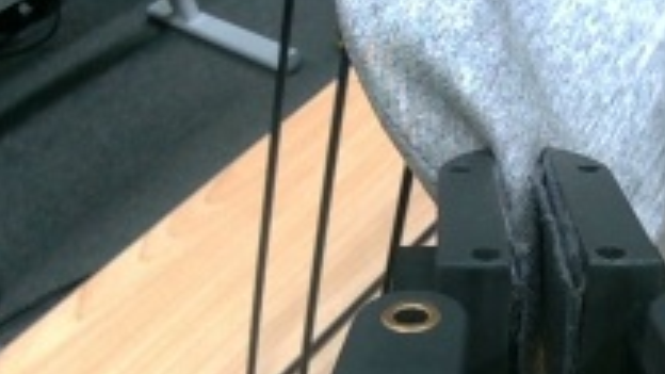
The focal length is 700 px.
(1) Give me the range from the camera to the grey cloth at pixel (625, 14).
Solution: 148 mm
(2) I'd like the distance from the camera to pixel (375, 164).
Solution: 408 mm
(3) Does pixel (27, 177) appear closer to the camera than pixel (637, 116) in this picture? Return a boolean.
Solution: false
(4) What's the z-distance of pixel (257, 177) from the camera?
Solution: 422 mm
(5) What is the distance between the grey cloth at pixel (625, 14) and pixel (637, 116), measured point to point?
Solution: 27 mm
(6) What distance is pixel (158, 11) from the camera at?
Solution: 1875 mm
